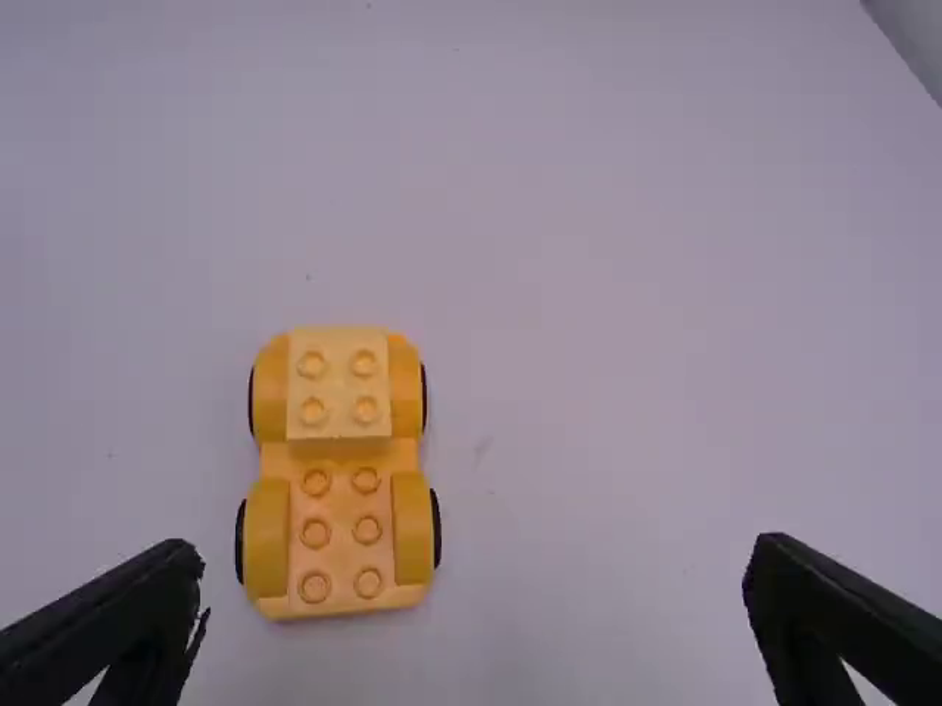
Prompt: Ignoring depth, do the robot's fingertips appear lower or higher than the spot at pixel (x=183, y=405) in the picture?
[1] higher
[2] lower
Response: [2]

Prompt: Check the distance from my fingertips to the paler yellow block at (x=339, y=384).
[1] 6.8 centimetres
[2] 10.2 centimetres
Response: [2]

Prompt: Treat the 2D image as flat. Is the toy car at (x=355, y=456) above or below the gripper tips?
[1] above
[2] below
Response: [1]

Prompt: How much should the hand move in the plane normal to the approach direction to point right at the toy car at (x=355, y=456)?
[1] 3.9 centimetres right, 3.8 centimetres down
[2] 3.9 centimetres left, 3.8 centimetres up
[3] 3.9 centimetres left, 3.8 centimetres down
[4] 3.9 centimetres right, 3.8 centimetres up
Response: [3]

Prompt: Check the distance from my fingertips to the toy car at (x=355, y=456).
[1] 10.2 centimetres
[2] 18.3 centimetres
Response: [1]

